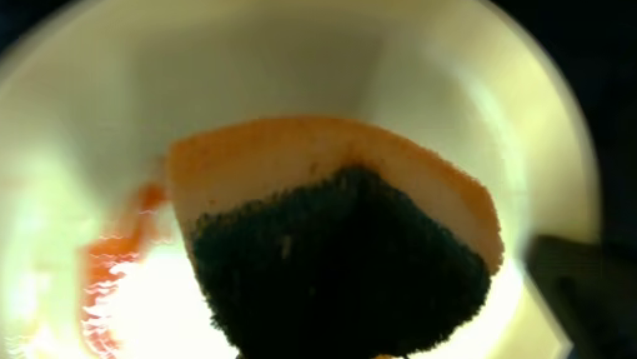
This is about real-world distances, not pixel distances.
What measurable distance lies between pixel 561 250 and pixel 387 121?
0.07 m

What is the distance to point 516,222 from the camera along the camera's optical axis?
0.14m

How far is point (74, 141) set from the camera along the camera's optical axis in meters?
0.10

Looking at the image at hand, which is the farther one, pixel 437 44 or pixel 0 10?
pixel 437 44

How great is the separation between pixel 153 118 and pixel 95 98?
0.01 meters

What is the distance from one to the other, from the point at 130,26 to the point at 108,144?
3.0cm

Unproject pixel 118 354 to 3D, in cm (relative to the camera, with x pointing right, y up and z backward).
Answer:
(-5.8, -5.0, -11.3)

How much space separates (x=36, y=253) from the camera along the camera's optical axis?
0.10 meters

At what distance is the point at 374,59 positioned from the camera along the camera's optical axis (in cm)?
11.8

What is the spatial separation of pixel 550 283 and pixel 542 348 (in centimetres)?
2.8

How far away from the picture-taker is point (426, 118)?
126 millimetres

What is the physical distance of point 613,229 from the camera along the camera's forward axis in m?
0.16

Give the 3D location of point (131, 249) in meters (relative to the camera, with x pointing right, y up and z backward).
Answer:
(-0.052, -0.019, -0.109)

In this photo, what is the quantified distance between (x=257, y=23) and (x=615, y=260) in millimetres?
118

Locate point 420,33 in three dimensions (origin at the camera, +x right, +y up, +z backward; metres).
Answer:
(0.029, 0.042, -0.119)

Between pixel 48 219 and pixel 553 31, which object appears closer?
pixel 48 219

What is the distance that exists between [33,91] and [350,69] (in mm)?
82

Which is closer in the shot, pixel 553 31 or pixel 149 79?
pixel 149 79

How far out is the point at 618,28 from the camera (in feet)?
0.46

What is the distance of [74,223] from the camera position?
0.10 metres

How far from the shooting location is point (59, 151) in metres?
0.10
